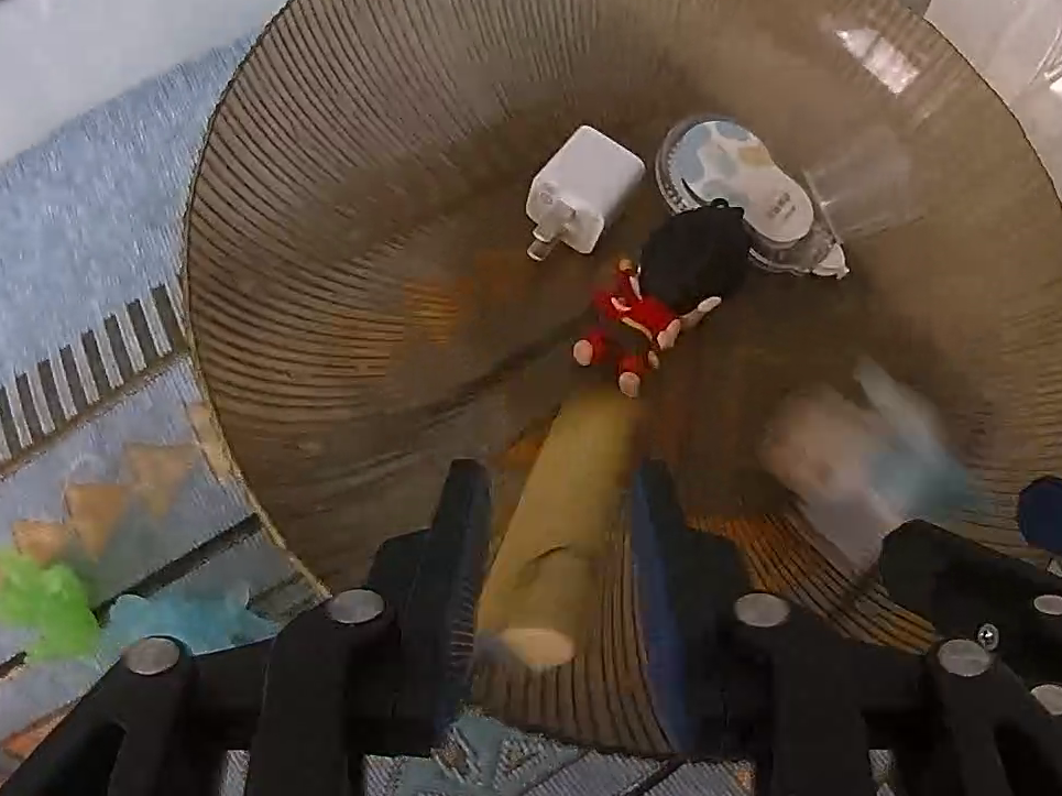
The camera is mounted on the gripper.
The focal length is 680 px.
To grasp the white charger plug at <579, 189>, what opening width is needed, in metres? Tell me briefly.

The width across the white charger plug at <579, 189> works out to 0.03 metres.

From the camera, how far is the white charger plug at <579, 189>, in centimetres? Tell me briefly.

The white charger plug at <579, 189> has a depth from the camera of 21 centimetres.

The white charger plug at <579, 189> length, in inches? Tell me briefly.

The estimated length of the white charger plug at <579, 189> is 2 inches.

